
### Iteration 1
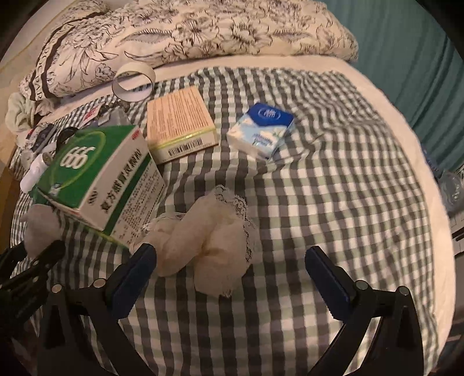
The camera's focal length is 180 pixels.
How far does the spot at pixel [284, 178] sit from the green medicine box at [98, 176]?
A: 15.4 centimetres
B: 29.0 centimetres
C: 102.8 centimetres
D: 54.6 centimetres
A

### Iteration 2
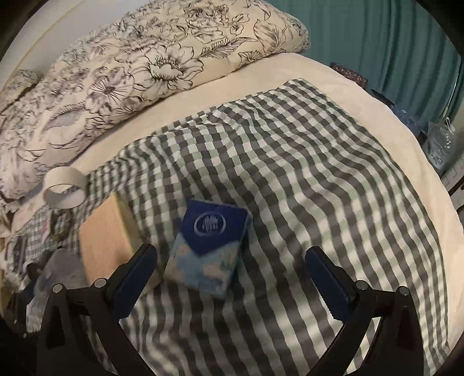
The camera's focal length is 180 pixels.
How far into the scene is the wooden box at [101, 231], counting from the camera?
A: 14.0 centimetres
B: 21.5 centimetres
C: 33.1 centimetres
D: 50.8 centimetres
A
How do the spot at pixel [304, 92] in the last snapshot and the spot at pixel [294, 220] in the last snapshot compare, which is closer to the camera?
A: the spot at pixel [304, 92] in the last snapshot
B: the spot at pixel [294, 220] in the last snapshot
B

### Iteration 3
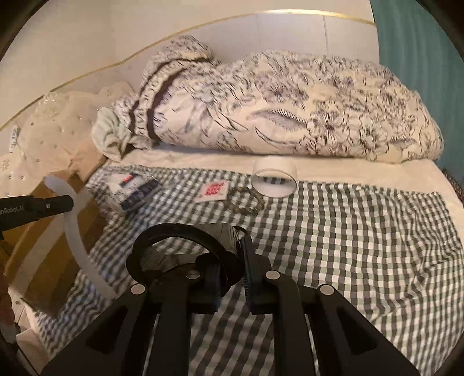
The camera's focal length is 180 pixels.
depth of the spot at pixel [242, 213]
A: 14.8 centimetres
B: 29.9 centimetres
B
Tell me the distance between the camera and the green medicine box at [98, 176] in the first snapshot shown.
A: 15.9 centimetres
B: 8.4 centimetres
B
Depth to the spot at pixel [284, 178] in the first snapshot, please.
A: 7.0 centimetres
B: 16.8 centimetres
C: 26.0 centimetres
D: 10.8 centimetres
B

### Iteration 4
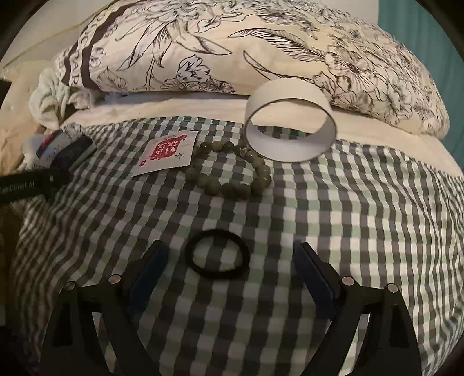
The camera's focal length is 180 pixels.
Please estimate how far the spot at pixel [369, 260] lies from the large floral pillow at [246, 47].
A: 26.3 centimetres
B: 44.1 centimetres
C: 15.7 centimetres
A
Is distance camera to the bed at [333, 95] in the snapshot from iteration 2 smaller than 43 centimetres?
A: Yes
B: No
A
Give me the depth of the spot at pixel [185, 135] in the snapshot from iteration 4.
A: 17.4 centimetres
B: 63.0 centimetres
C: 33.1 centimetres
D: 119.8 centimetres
A
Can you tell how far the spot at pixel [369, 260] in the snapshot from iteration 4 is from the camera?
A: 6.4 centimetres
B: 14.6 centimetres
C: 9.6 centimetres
C
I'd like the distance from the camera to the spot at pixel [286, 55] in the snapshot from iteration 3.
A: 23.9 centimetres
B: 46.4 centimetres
B
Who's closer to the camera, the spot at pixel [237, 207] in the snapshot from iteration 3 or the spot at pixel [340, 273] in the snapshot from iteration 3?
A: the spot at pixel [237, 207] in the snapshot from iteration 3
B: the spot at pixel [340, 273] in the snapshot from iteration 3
B
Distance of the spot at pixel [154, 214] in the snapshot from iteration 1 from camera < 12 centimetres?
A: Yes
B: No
B
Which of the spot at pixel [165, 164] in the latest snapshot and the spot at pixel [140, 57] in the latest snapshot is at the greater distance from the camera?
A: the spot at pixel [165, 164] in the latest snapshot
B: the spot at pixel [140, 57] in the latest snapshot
B
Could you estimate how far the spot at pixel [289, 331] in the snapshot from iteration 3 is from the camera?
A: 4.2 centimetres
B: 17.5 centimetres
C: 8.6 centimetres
A
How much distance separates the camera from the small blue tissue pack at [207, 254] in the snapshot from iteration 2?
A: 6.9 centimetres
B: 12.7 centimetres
B
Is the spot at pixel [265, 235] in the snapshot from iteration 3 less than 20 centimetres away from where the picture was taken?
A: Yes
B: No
B
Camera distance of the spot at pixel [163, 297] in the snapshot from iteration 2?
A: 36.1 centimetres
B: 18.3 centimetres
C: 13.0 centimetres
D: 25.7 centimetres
C
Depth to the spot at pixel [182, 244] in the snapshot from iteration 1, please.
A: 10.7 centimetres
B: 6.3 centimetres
A
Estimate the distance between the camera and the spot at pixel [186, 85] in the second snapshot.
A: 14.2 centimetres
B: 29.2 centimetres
B
